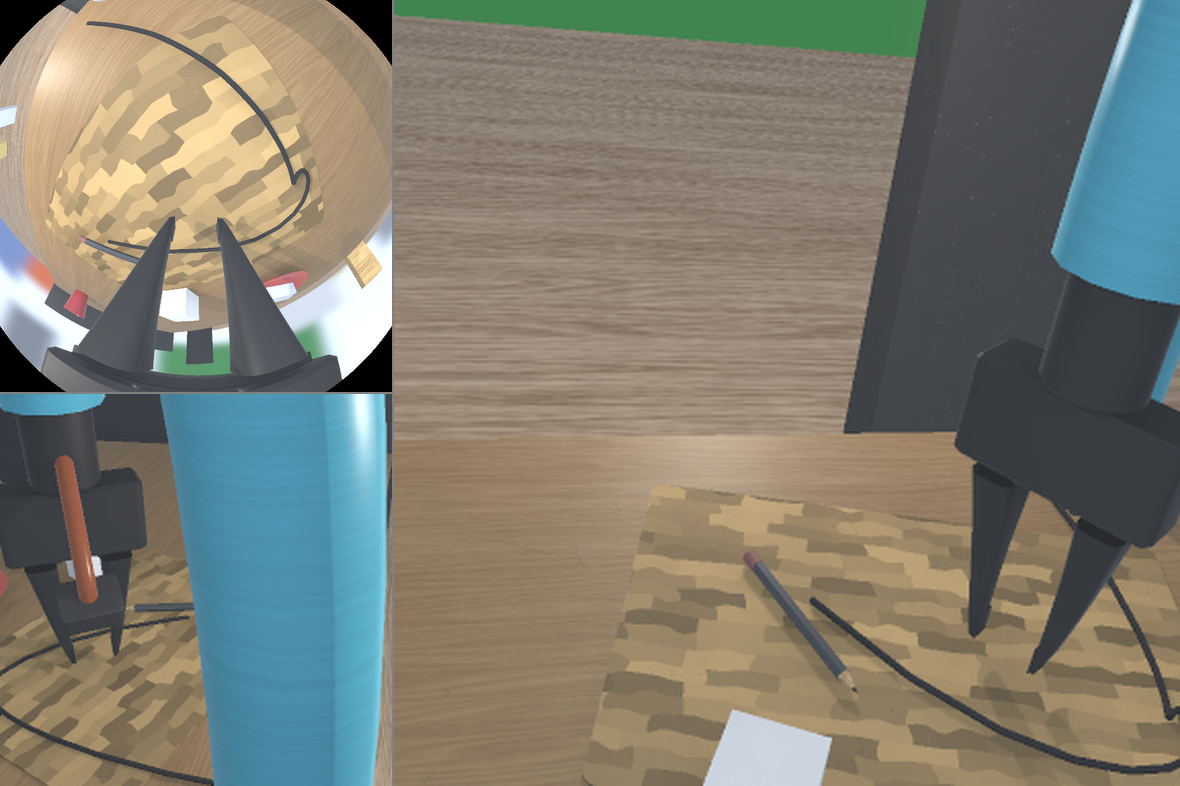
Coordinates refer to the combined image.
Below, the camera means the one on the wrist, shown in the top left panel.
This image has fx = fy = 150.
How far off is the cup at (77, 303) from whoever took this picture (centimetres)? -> Somewhere near 26.9 centimetres.
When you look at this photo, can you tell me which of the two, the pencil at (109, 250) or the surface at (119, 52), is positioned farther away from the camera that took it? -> That's the pencil at (109, 250).
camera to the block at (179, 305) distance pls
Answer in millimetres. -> Around 188 millimetres.
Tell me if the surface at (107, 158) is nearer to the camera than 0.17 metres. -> Yes
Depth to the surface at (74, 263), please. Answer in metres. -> The depth is 0.211 metres.
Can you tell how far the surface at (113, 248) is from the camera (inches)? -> 6.5 inches from the camera.
